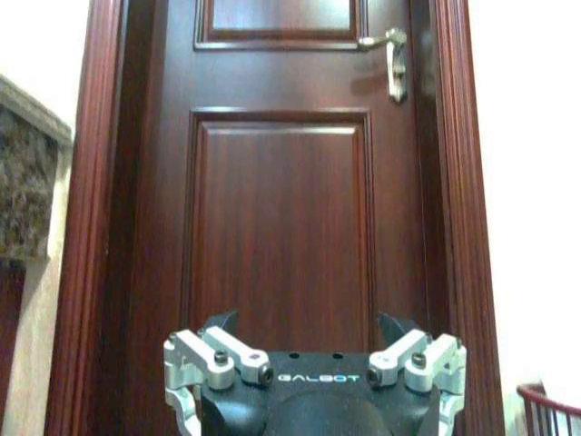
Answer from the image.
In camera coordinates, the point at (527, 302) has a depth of twenty-three inches.
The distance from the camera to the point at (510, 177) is twenty-four inches.
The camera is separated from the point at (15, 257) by twenty inches.
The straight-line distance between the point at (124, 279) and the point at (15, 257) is seven inches.
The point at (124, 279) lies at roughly twenty-five inches from the camera.
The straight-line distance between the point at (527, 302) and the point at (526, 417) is six inches.
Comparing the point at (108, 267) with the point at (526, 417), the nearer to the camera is the point at (526, 417).
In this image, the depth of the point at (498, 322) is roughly twenty-two inches.
